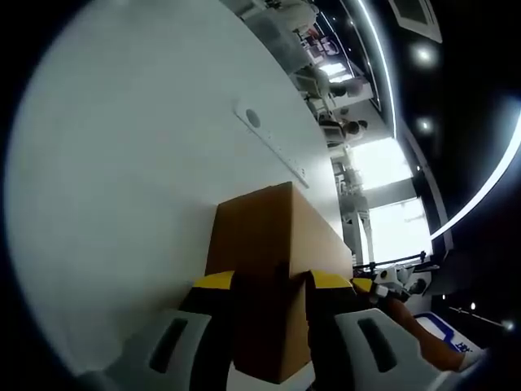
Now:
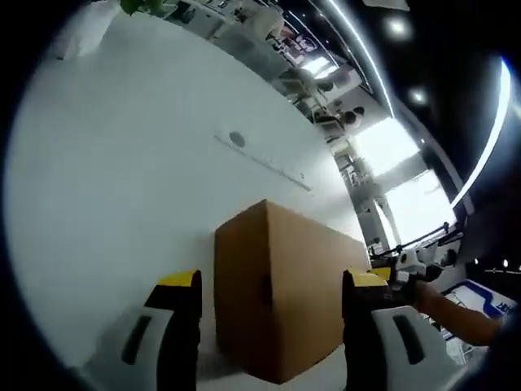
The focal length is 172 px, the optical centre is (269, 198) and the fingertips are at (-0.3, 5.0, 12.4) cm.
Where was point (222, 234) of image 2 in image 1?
[227, 209]
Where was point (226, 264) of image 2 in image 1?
[228, 241]
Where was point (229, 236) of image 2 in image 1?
[236, 212]
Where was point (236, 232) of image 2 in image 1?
[248, 209]
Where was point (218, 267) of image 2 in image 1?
[215, 244]
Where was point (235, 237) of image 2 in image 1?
[246, 214]
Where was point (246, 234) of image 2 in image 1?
[261, 212]
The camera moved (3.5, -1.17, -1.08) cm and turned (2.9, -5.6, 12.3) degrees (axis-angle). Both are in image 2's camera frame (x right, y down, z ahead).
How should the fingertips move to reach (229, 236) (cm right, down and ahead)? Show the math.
Same point in image 1: (236, 212)
Lens distortion: small
With the camera's turn undone = (236, 212) rotated by (-2.9, 5.6, -12.3) degrees = (258, 225)
Shift in x = 258 - 229 = 29 px
Pixels from centre = 258 - 269 = -11 px
Depth = (focal length · move right - pixels from centre · move ahead) / shift = (172 · 3.5 - (-11) · (-1.08)) / 29 = (602 - 11.88) / 29 = 590.12 / 29 = 20.3 cm
Right of the camera ≈ -4.9 cm
Down from the camera ≈ 4.7 cm
From the fingertips = (right, down, depth) - fingertips = (-4.9, 4.7, 20.3) - (-0.3, 5.0, 12.4) = (-4.6, -0.3, 7.9) cm
Between the fingers? no
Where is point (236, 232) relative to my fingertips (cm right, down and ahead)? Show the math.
Same point in image 1: (248, 209)
Lens distortion: small
With the camera's turn undone = (248, 209) rotated by (-2.9, 5.6, -12.3) degrees = (268, 220)
Shift in x = 268 - 236 = 32 px
Pixels from centre = 268 - 269 = -1 px
Depth = (focal length · move right - pixels from centre · move ahead) / shift = (172 · 3.5 - (-1) · (-1.08)) / 32 = (602 - 1.08) / 32 = 600.92 / 32 = 18.8 cm
Right of the camera = (x - centre x) · depth / focal length = (236 - 269) · 18.8 / 172 = -3.6 cm
Down from the camera = (y - centre y) · depth / focal length = (232 - 198) · 18.8 / 172 = 3.7 cm
From the fingertips = (right, down, depth) - fingertips = (-3.6, 3.7, 18.8) - (-0.3, 5.0, 12.4) = (-3.3, -1.3, 6.4) cm
Between the fingers? no
